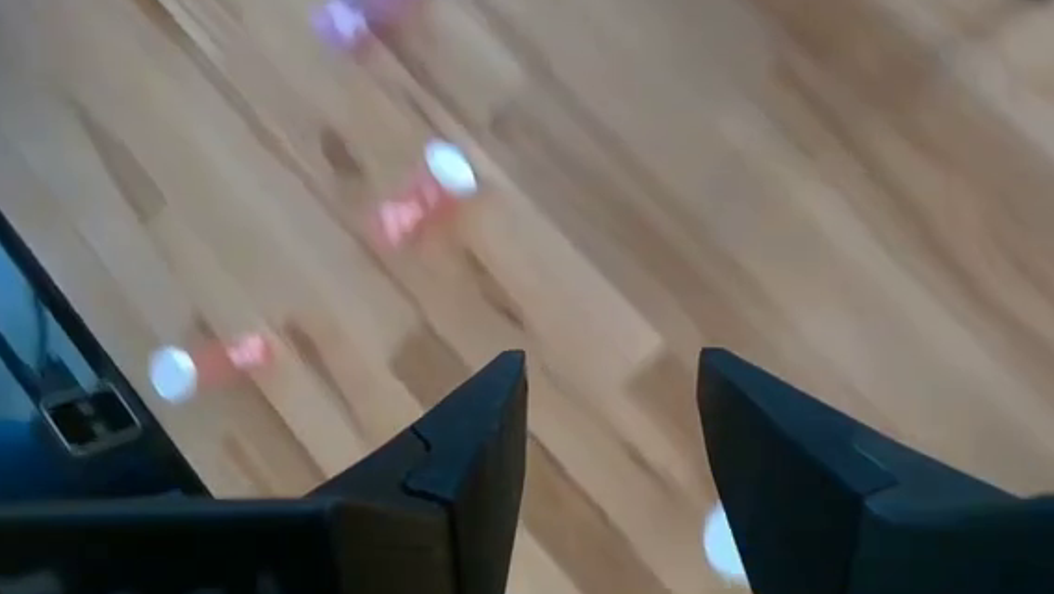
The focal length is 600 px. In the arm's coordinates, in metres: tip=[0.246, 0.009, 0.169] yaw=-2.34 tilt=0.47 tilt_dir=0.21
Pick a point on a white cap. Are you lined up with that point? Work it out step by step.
White cap: pixel (171, 362)
Where the gripper would land: (744, 272)
Offset right in the picture ≈ -0.376 m
Offset up in the picture ≈ -0.076 m
Picture right, in the arm's axes = (cos(yaw), sin(yaw)) = (cos(-2.34), sin(-2.34)) = (-0.696, -0.718)
Picture up, in the arm's axes = (-sin(yaw), cos(yaw)) = (0.718, -0.696)
Move = offset right × picture right + offset up × picture up = -0.376 × (-0.696, -0.718) + (-0.076) × (0.718, -0.696) = (0.207, 0.323) m
New position = tip + move = (0.246, 0.009) + (0.207, 0.323) = (0.453, 0.332) m
Length of the move = √(0.207² + 0.323²) = 0.384 m
Lined up (within 0.02 m)? 0.384 ≥ 0.02, so no
